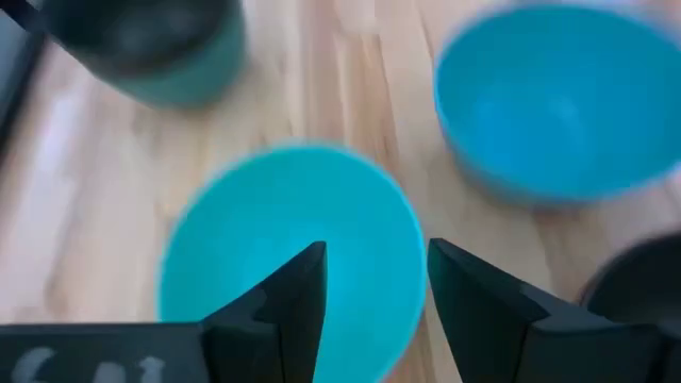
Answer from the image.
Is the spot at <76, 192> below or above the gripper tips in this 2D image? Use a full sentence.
In the 2D image, the spot at <76, 192> is above the gripper tips.
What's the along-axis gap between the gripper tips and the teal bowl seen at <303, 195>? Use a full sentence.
The approach depth from the fingertips to the teal bowl seen at <303, 195> is about 129 mm.
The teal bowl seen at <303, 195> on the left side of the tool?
Yes
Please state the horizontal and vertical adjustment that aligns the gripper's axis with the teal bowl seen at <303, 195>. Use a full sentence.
To line the gripper up with the teal bowl seen at <303, 195> in its own frame, it should move 38 mm to the left and 26 mm down.
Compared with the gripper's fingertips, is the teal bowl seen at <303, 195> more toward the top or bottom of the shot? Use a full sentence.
The teal bowl seen at <303, 195> is closer to the top edge than the gripper's fingertips.
